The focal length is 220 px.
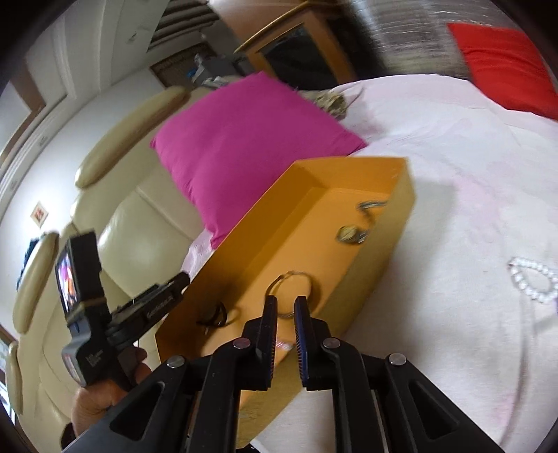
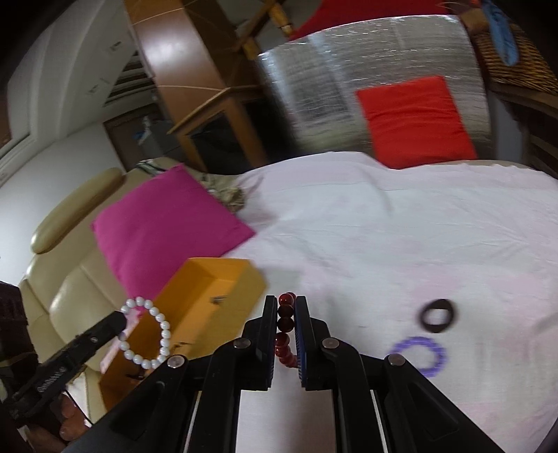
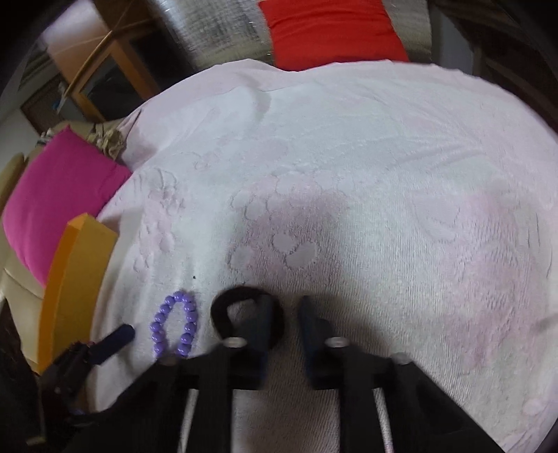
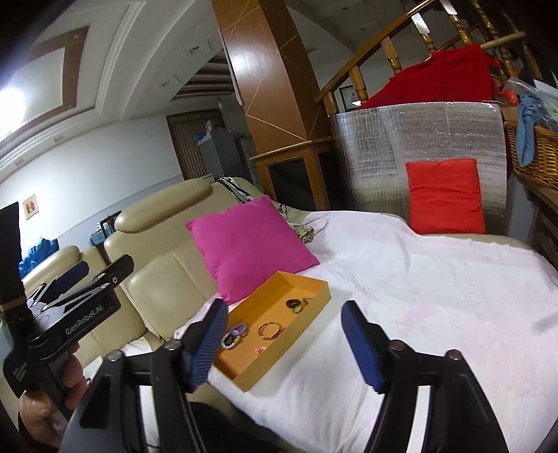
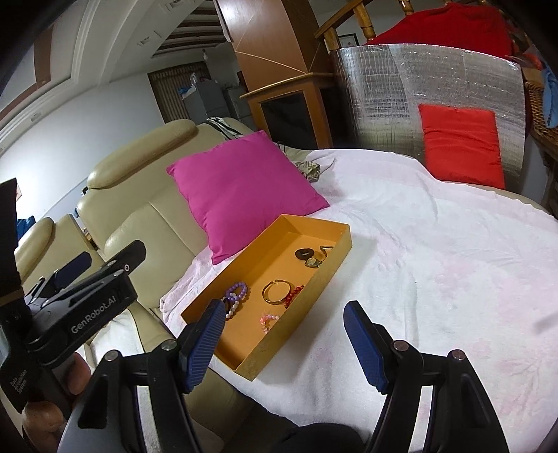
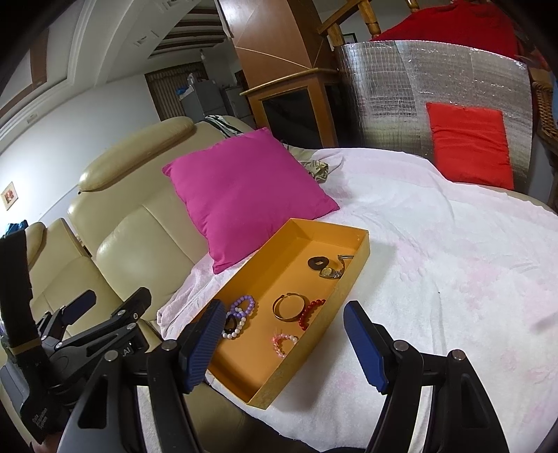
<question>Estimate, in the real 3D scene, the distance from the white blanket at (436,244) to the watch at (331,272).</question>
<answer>0.249 m</answer>
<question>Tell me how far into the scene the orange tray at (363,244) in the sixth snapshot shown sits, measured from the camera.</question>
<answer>0.373 m</answer>
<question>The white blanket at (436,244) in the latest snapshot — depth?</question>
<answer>0.381 m</answer>
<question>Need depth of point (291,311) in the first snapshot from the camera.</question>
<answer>0.229 m</answer>
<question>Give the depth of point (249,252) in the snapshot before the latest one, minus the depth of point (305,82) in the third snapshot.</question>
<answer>0.208 m</answer>
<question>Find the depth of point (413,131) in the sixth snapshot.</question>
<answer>0.803 m</answer>
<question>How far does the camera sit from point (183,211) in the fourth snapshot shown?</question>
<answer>0.917 m</answer>
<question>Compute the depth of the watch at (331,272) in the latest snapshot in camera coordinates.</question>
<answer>0.402 m</answer>
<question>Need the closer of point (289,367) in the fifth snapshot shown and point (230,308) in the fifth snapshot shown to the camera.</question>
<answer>point (289,367) in the fifth snapshot shown</answer>
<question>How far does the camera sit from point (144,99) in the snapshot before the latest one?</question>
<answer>2.707 m</answer>
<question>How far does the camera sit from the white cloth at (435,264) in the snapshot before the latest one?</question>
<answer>0.362 m</answer>
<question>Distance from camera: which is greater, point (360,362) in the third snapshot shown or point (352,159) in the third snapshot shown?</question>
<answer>point (352,159) in the third snapshot shown</answer>
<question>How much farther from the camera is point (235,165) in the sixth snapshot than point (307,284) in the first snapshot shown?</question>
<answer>0.294 m</answer>
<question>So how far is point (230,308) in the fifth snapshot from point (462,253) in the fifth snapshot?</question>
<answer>0.523 m</answer>
